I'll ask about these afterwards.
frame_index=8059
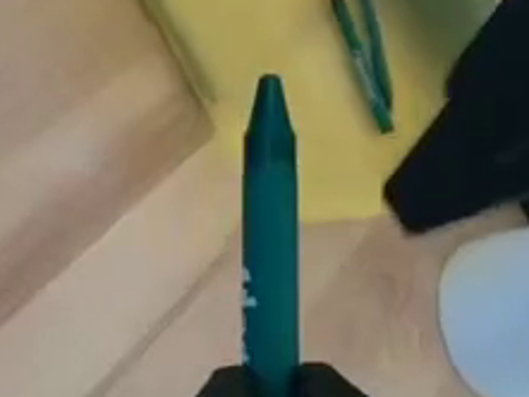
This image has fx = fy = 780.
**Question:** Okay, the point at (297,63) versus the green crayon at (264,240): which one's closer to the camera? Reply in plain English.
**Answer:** Looks like the green crayon at (264,240).

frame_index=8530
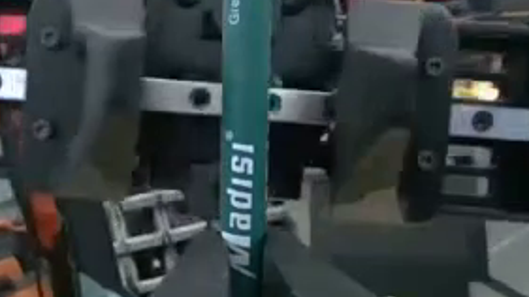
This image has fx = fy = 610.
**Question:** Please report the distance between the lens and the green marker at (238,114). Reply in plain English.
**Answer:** 10.0 cm from the camera.

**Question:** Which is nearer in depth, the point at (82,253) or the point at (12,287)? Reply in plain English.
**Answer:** It looks like the point at (82,253) is nearer.

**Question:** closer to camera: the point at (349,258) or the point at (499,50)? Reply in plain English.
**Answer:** Looks like the point at (499,50).

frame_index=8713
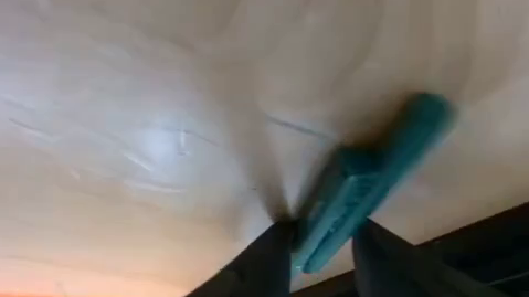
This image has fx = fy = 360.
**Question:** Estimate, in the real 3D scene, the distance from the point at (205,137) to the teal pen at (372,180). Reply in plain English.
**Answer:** It's about 3.9 cm.

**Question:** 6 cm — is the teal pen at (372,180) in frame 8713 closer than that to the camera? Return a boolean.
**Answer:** false

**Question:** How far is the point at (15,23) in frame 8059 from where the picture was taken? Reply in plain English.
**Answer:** Its depth is about 30.0 cm.

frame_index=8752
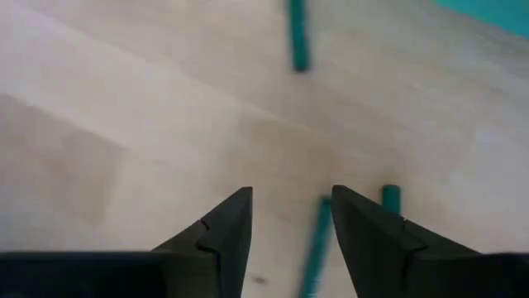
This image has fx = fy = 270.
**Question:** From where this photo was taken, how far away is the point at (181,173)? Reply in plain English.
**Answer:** 13.1 cm.

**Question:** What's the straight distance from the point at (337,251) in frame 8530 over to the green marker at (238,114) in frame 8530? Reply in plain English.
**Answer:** It's about 206.4 cm.

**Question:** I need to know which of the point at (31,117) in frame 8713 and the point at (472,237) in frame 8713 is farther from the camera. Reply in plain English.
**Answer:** My answer is the point at (472,237) in frame 8713.

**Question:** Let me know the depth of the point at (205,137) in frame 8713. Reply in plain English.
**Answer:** Roughly 7.0 cm.

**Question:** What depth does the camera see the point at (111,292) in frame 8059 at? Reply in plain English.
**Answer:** That's 29.7 cm.

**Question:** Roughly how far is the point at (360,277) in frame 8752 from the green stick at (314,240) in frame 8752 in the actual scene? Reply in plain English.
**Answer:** I'd say 4.5 cm.

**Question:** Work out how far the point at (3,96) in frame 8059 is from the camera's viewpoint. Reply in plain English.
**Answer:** Looks like 28.8 cm.

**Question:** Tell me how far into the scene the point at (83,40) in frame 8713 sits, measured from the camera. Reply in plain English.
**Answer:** The camera is 5.3 cm from the point at (83,40) in frame 8713.

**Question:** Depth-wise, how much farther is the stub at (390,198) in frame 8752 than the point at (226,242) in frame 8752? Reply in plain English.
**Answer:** The stub at (390,198) in frame 8752 is farther by 5.5 cm.

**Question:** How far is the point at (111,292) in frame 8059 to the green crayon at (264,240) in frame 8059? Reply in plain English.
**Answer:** Straight line: 21.9 cm.

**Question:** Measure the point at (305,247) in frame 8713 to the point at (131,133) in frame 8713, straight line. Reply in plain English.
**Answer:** approx 6.0 cm

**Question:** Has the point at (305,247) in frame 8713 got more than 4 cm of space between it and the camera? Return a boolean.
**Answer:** true

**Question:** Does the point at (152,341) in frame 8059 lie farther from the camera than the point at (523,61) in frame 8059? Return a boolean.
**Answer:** true

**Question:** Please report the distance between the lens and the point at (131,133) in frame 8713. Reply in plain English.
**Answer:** 6.8 cm or so.

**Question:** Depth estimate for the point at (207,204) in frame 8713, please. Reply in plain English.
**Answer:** 8.9 cm from the camera.

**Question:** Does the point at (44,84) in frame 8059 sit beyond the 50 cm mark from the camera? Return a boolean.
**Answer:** false

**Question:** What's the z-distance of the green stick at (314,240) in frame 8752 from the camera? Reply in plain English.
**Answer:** Depth: 12.5 cm.

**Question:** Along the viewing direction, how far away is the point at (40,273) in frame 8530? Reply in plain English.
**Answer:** Close to 210.4 cm.

